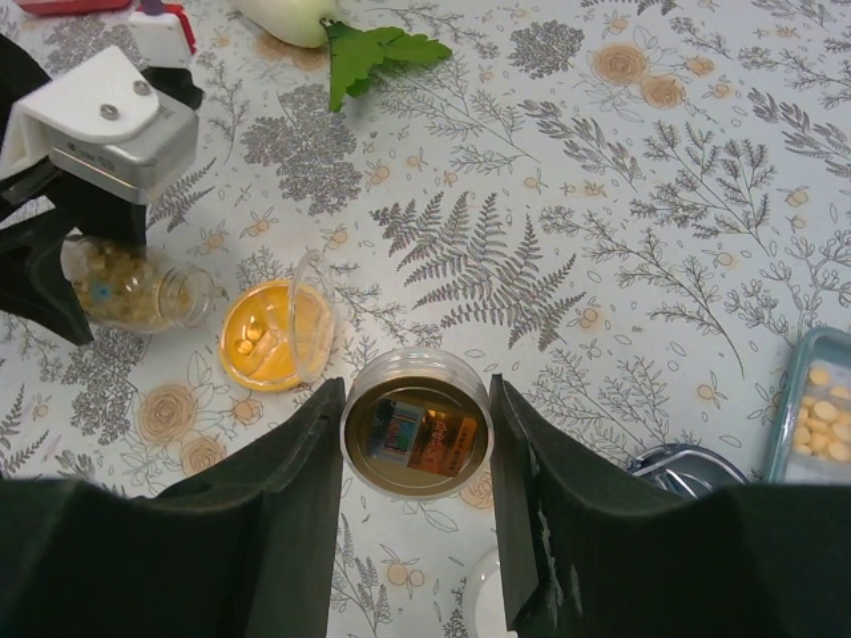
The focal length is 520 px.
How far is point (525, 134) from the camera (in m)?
0.382
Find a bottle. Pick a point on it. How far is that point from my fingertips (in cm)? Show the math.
Where the fingertips would meet: pixel (421, 392), depth ≈ 14.9 cm
Bottle: pixel (130, 289), depth ≈ 28.7 cm
Forward = object depth - fingertip depth = 28.7 - 14.9 = 13.8 cm
Right of the fingertips ≈ -16.2 cm
Down from the fingertips ≈ -3.9 cm
Total distance = √(forward² + right² + down²) = √(13.8² + (-16.2)² + (-3.9)²) = 21.6 cm
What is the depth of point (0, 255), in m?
0.232
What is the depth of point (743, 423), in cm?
29.1
